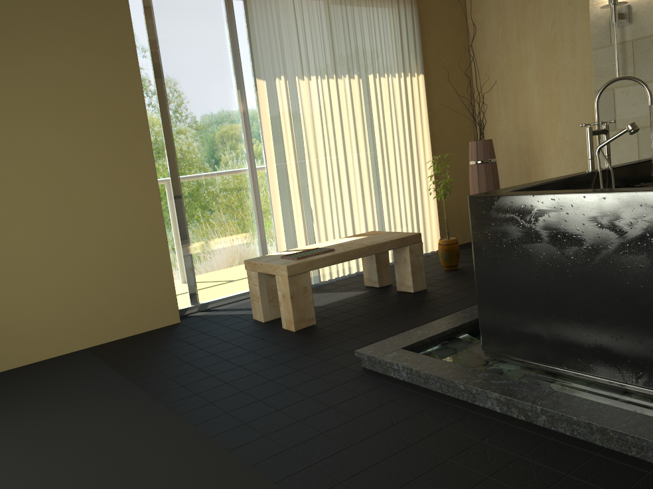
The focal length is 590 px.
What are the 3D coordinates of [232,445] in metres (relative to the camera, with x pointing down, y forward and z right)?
(0.73, 2.15, -0.34)

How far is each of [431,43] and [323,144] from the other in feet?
5.22

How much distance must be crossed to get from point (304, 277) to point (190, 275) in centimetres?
114

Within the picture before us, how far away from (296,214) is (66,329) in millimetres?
1820

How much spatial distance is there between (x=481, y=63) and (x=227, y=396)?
169 inches

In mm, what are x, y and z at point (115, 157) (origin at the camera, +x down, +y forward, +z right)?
(-558, 3742, -1346)

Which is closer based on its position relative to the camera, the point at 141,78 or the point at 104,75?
the point at 104,75

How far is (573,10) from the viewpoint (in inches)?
189

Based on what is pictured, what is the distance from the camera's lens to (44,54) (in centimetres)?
347

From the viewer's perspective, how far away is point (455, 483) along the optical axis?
1737 mm

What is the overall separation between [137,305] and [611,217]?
9.58 feet

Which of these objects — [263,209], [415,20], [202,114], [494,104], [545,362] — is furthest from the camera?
[494,104]

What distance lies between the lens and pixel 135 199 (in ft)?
12.6

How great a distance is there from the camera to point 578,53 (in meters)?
4.83

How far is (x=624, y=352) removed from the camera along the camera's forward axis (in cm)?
212

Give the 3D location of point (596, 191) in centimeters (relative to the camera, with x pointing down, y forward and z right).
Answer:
(-19, 209, 96)

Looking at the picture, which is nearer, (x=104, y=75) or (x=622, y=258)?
(x=622, y=258)

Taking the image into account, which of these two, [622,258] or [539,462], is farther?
[622,258]

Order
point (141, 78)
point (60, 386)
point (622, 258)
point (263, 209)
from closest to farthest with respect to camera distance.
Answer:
point (622, 258)
point (60, 386)
point (141, 78)
point (263, 209)

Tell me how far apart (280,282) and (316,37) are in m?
2.14

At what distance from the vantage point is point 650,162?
3.32m

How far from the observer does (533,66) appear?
17.0 feet

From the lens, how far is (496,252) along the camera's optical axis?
2.49 m
